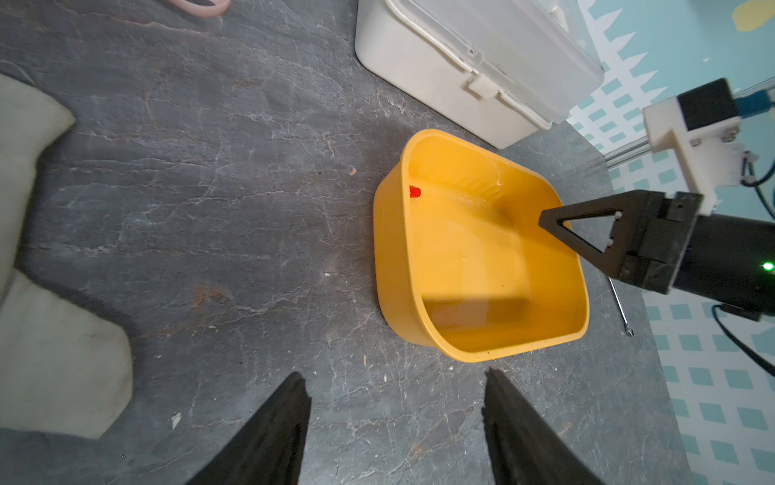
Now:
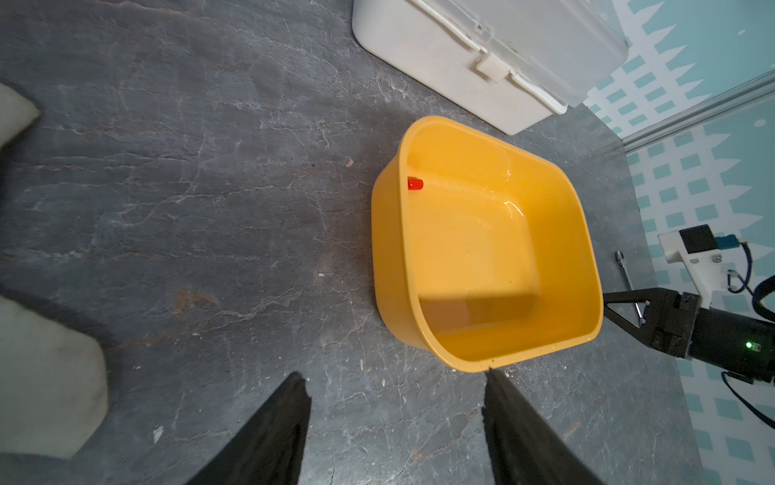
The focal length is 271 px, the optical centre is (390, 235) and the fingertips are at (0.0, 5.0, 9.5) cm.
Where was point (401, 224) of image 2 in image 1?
[403, 225]
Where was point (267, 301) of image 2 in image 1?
[278, 298]
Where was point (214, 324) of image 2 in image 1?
[228, 318]
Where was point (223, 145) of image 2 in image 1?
[238, 153]
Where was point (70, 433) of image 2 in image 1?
[98, 414]
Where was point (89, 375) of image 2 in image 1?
[117, 360]
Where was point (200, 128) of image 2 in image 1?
[217, 137]
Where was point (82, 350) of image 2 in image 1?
[111, 337]
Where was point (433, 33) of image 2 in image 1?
[429, 56]
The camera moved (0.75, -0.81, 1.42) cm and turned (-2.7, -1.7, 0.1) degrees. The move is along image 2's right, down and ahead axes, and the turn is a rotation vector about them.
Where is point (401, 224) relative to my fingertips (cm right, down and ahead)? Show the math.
In image 1: (403, 225)
Lens distortion: small
Corrected for the turn = (403, 225) rotated by (2.7, 1.7, -0.1) degrees = (411, 212)
Parallax in y = 212 - 224 = -12 px
Pixels from centre = 212 - 235 = -23 px
Depth = (focal length * move down - pixels from centre * move ahead) / parallax = (271 * (-0.81) - (-23) * 1.42) / (-12) = (-219.51 - (-32.66)) / (-12) = -186.85 / (-12) = 15.6 cm
Right of the camera = (x - centre x) * depth / focal length = (401 - 390) * 15.6 / 271 = 0.6 cm
Down from the camera = (y - centre y) * depth / focal length = (224 - 235) * 15.6 / 271 = -0.6 cm
Offset = (right, down, depth) - fingertips = (0.6, -0.6, 15.6) - (0.0, 5.0, 9.5) = (0.6, -5.6, 6.1) cm
Between the fingers? no
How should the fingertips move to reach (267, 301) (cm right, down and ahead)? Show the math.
In image 1: (278, 298)
Lens distortion: small
Corrected for the turn = (278, 298) rotated by (2.7, 1.7, -0.1) degrees = (288, 284)
Parallax in x = 288 - 267 = 21 px
Pixels from centre = 288 - 390 = -102 px
Depth = (focal length * move right - pixels from centre * move ahead) / parallax = (271 * 0.75 - (-102) * 1.42) / 21 = (203.25 - (-144.84)) / 21 = 348.09 / 21 = 16.6 cm
Right of the camera ≈ -7.5 cm
Down from the camera ≈ 3.8 cm
Offset = (right, down, depth) - fingertips = (-7.5, 3.8, 16.6) - (0.0, 5.0, 9.5) = (-7.5, -1.2, 7.1) cm
Between the fingers? no
